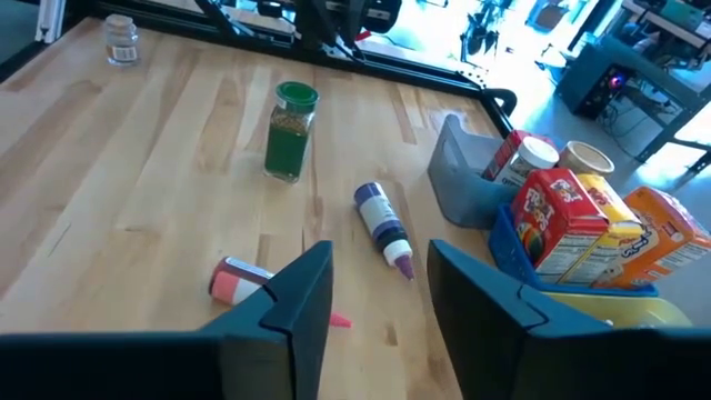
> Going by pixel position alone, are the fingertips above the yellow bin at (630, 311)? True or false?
True.
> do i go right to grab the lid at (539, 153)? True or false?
true
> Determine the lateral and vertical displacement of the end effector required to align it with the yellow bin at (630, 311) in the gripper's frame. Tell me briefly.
Move 270 mm right and 178 mm down.
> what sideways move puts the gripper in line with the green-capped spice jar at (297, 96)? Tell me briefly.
Roughly 68 mm left for the green-capped spice jar.
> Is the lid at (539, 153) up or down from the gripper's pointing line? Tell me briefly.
You'd move down.
